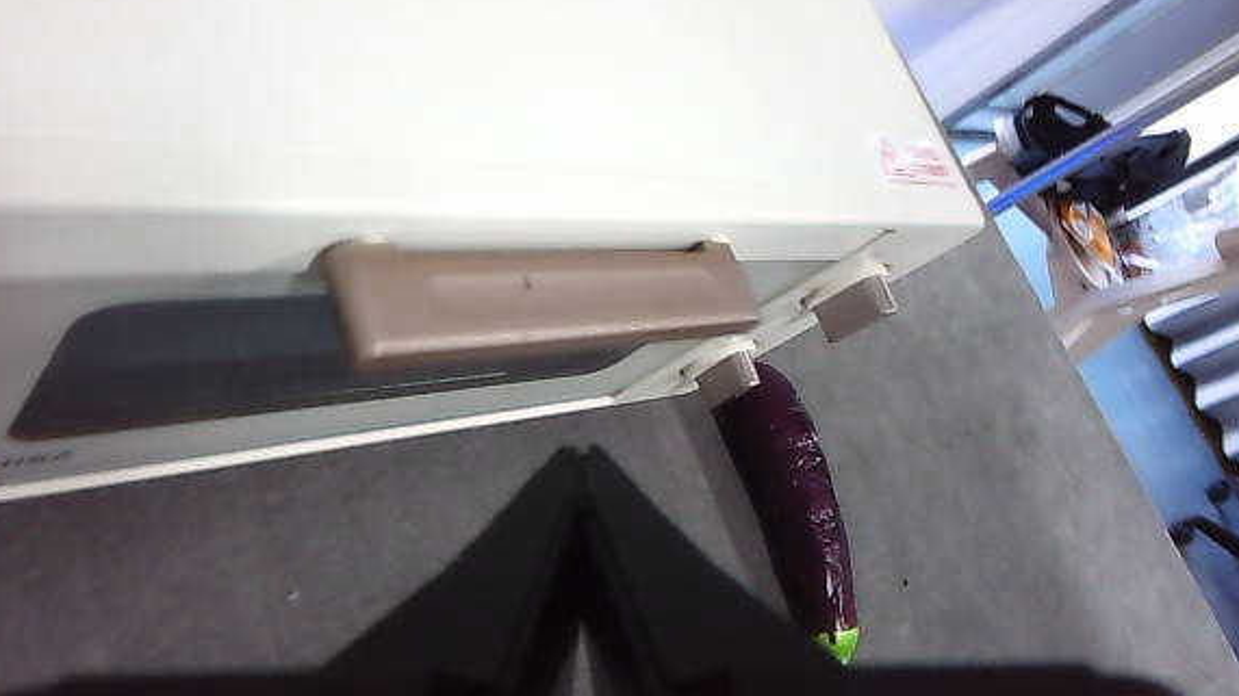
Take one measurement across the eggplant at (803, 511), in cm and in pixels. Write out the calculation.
True span ≈ 4.2 cm
Endpoints: (759, 528), (836, 499)
Apparent span = √((836 − 759)² + (528 − 499)²) = 82 px
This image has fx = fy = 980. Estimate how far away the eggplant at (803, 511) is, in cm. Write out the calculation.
Depth = focal length × true span ÷ apparent span = 980 × 4.2 ÷ 82 = 50.2 cm
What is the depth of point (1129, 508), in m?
0.780
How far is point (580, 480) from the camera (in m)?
0.117
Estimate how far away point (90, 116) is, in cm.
17.7
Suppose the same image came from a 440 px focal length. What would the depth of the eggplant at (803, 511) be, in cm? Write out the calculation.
Depth = focal length × true span ÷ apparent span = 440 × 4.2 ÷ 82 = 22.5 cm
